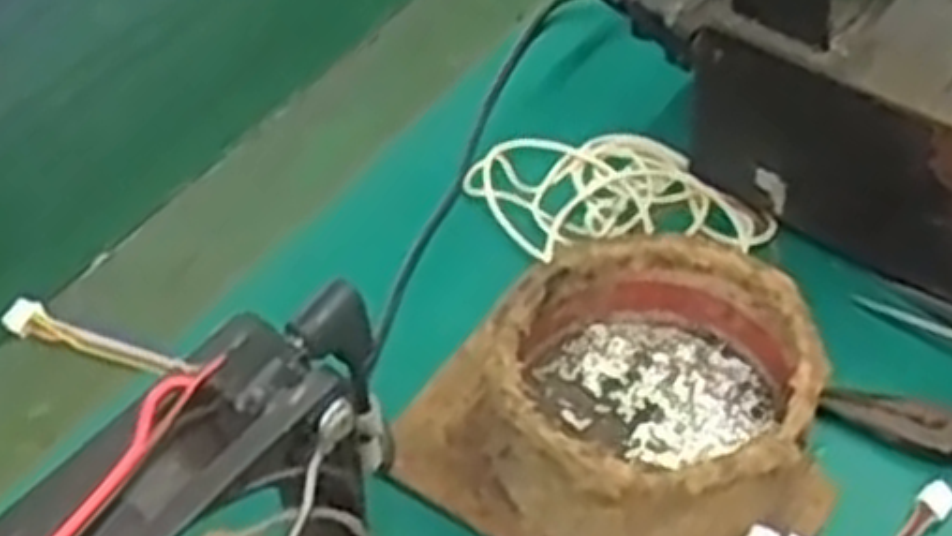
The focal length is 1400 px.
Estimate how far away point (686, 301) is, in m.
0.345
